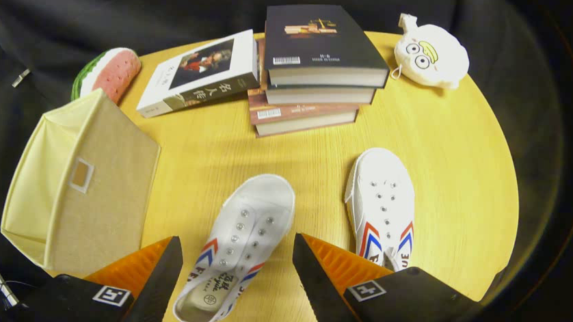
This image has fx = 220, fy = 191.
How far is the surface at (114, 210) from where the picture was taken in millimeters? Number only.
236

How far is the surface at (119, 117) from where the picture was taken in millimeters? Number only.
252

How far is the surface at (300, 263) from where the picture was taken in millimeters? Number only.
135

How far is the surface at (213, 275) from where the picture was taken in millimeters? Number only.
220

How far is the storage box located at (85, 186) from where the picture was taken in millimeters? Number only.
185

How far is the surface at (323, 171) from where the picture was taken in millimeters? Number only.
322

